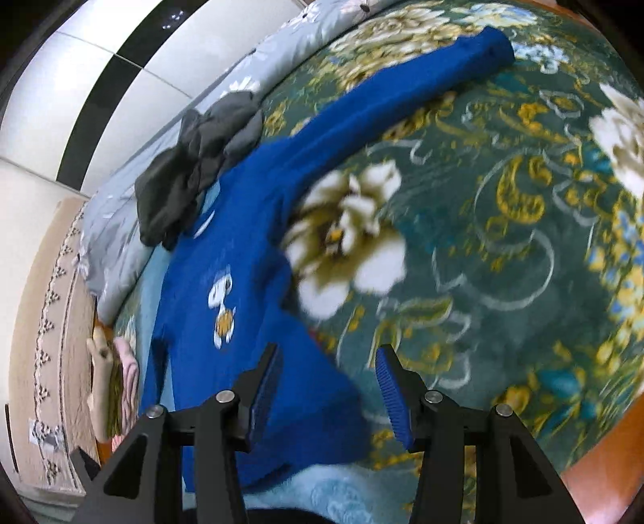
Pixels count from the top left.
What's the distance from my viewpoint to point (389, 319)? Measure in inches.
I'd estimate 7.0 in.

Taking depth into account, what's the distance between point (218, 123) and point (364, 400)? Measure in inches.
It's about 19.9 in.

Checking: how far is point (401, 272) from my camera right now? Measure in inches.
It's about 7.1 in away.

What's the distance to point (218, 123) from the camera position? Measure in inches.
Looks like 14.7 in.

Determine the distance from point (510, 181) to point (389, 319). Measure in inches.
Approximately 5.8 in.

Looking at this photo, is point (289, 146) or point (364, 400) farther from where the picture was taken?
The farther one is point (289, 146).

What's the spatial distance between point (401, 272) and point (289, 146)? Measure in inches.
Straight line: 8.2 in.

